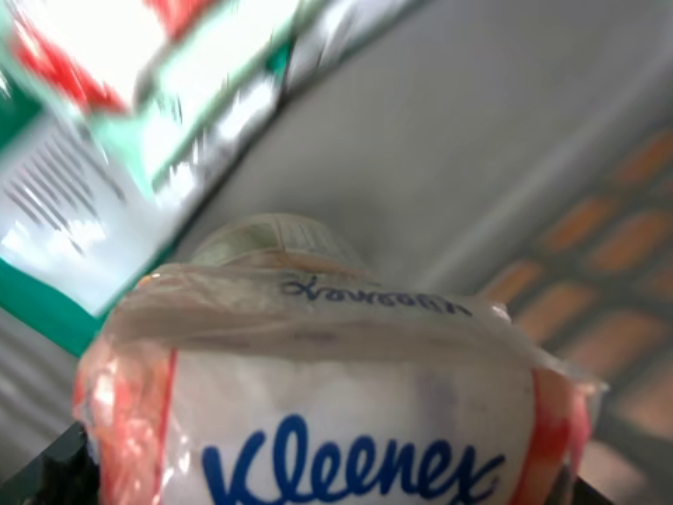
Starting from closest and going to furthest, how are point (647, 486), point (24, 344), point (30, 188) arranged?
point (647, 486), point (30, 188), point (24, 344)

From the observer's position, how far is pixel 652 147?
18.0 centimetres

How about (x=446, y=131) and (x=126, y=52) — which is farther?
(x=446, y=131)

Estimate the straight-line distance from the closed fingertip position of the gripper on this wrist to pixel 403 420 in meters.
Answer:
0.05

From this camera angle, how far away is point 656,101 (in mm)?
189

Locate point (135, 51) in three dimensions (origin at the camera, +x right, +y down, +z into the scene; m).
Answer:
(-0.056, -0.056, 0.123)

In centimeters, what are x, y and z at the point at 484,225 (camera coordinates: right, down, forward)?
(5.9, -1.1, 19.0)

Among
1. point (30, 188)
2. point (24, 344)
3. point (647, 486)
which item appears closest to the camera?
point (647, 486)

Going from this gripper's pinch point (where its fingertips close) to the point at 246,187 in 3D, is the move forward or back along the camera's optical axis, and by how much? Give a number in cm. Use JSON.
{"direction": "forward", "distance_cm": 7.5}

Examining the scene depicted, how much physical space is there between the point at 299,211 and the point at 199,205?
0.04 metres

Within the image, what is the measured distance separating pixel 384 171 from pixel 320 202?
28 millimetres

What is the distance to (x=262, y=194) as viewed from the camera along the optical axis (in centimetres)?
17.1

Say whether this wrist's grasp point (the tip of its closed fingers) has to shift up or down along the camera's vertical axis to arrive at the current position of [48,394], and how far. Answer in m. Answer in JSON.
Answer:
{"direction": "down", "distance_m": 0.024}

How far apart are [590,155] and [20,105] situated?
0.21m

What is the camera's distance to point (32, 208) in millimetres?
150

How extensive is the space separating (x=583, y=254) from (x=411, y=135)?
0.07 m

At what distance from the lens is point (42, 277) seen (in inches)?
6.18

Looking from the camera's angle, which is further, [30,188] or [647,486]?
[30,188]

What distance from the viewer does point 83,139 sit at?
14.8 centimetres

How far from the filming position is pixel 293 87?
155 mm

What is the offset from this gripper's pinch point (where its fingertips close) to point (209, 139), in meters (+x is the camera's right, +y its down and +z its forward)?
(-0.032, -0.071, 0.052)

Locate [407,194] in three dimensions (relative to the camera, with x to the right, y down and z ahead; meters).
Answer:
(0.027, -0.023, 0.182)

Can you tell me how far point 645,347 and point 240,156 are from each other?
139 millimetres

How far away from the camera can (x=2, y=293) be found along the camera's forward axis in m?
0.15

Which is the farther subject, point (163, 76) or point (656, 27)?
point (656, 27)

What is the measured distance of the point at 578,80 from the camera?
18.6 centimetres

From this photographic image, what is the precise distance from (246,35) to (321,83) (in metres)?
0.04
